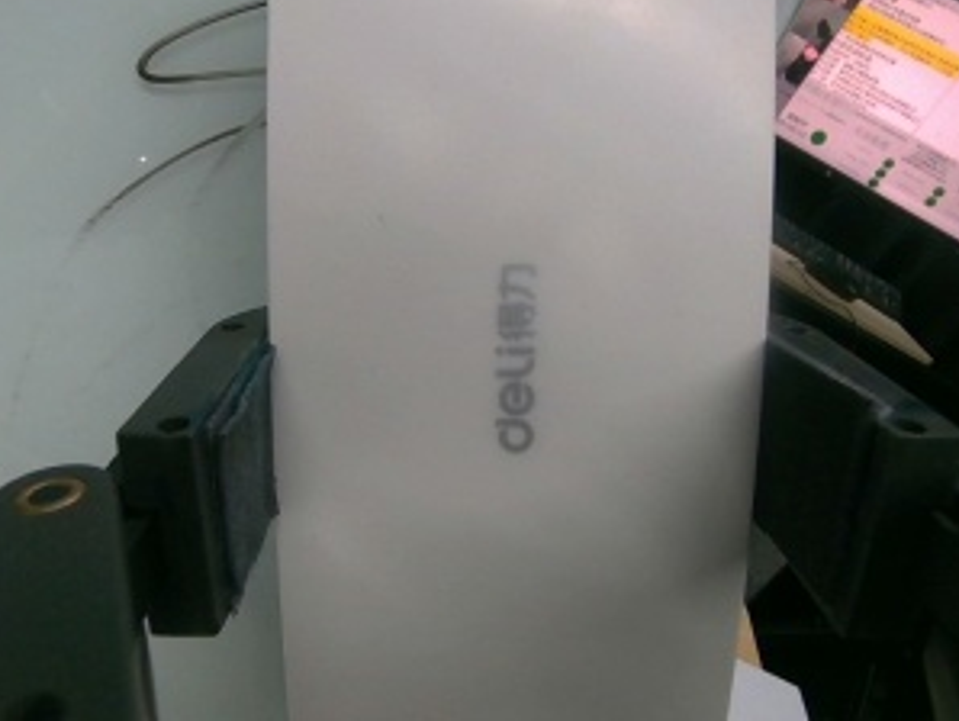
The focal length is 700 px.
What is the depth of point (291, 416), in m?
0.09
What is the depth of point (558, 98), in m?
0.09
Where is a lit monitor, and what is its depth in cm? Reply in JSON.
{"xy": [941, 94], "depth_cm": 139.3}
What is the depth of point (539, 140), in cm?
8.7
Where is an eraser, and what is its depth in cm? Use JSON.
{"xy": [516, 191], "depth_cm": 8.7}
